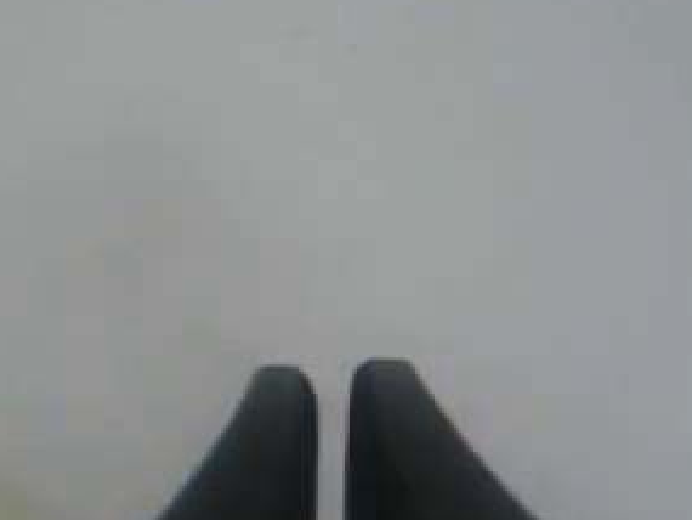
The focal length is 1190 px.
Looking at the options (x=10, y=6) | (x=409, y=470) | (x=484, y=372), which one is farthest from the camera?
(x=484, y=372)

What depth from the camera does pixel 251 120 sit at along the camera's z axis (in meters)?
0.63

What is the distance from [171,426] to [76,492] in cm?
6.6

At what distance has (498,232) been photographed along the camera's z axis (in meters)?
0.65

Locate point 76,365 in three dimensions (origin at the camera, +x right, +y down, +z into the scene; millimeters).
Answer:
(-149, 58, 663)

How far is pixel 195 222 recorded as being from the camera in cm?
64.4

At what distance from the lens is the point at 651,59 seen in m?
0.62

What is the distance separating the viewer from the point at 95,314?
0.66m

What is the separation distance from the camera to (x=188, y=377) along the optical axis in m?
0.67

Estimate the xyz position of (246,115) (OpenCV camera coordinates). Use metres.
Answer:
(-0.053, -0.077, 0.629)

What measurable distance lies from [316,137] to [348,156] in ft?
0.07

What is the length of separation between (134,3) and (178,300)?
0.16 metres

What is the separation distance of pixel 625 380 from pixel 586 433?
38mm

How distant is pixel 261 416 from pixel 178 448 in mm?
588

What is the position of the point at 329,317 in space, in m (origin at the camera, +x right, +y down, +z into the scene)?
(-0.009, 0.031, 0.661)

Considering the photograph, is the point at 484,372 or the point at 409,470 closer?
the point at 409,470

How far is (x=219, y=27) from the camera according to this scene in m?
0.62

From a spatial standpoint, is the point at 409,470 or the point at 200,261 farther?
the point at 200,261

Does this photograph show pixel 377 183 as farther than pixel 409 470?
Yes

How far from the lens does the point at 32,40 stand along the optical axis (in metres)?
0.61

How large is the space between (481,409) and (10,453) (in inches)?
10.40

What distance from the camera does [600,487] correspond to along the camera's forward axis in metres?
0.69

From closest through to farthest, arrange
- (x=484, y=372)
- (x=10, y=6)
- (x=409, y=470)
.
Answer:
(x=409, y=470) < (x=10, y=6) < (x=484, y=372)
